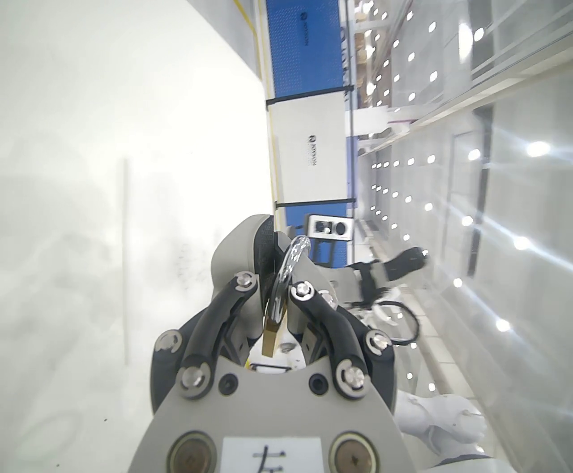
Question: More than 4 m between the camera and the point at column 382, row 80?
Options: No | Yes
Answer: Yes

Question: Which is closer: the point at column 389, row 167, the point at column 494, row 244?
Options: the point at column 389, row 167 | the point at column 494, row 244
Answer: the point at column 494, row 244

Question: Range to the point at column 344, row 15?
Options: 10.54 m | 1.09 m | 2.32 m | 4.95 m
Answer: 2.32 m

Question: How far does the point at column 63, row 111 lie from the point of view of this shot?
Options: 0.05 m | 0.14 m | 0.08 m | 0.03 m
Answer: 0.14 m

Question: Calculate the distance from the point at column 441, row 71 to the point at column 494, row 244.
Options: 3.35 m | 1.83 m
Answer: 3.35 m

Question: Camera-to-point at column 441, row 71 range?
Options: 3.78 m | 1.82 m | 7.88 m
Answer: 3.78 m

